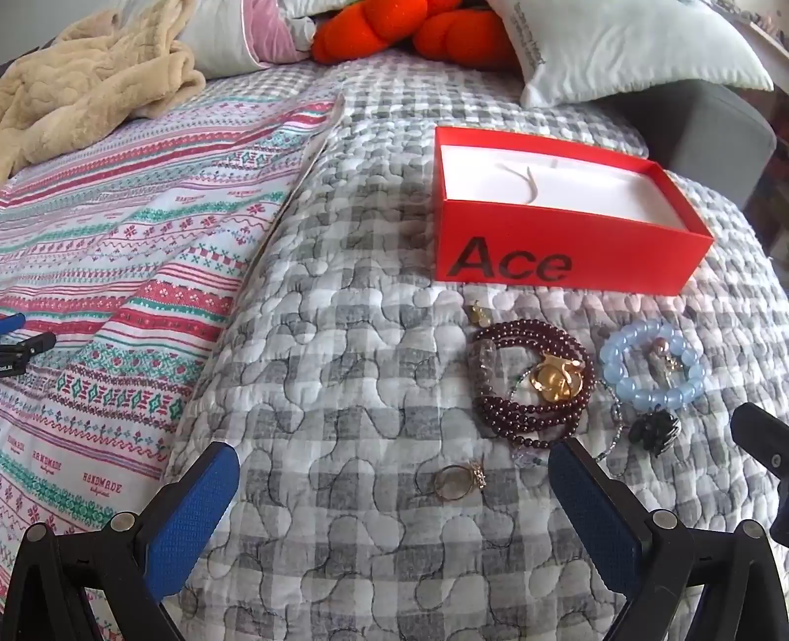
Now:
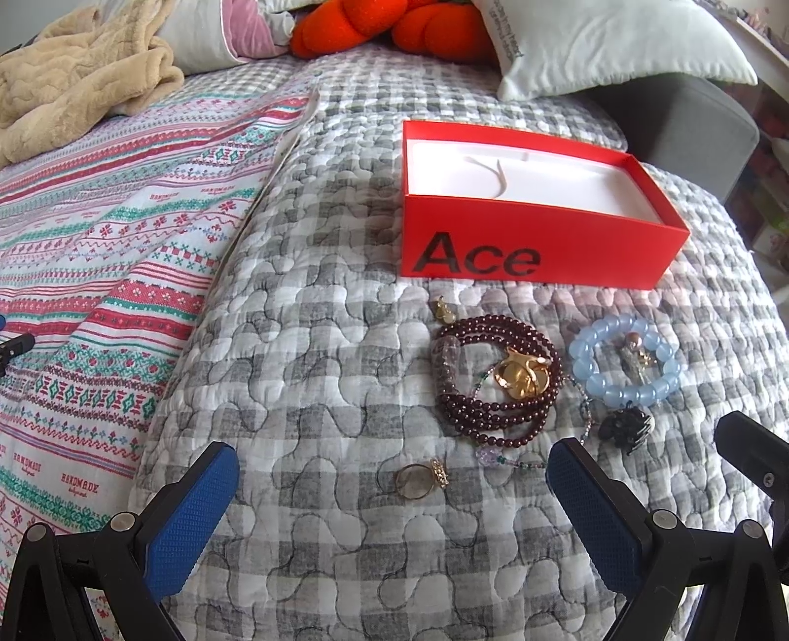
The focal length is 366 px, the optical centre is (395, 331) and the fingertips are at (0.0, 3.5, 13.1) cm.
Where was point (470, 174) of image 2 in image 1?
[501, 180]
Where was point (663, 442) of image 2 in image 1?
[689, 445]
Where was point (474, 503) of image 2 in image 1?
[510, 504]
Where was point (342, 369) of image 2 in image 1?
[380, 371]
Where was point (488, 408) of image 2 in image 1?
[525, 410]
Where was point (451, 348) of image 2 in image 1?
[488, 351]
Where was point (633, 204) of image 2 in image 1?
[659, 211]
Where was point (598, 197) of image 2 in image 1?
[625, 204]
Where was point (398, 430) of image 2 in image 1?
[436, 432]
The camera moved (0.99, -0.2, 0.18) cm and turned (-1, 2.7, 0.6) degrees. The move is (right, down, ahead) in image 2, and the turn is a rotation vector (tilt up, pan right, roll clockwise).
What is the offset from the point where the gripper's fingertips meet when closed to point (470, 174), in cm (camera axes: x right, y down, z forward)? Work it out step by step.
Match in image 1: (501, 180)
Lens distortion: too large to triangulate
Depth by eye ≈ 21.8 cm
Right of the camera ≈ 4.8 cm
Down from the camera ≈ -10.2 cm
From the fingertips = (right, down, depth) - fingertips = (4.8, -10.2, 21.8) - (0.0, 3.5, 13.1) = (4.8, -13.7, 8.7) cm
Between the fingers? no
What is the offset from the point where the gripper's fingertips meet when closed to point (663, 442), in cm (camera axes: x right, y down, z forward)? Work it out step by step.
Match in image 1: (689, 445)
Lens distortion: too large to triangulate
Depth by eye ≈ 15.3 cm
Right of the camera ≈ 14.6 cm
Down from the camera ≈ 6.0 cm
From the fingertips = (right, down, depth) - fingertips = (14.6, 6.0, 15.3) - (0.0, 3.5, 13.1) = (14.6, 2.5, 2.2) cm
Between the fingers? no
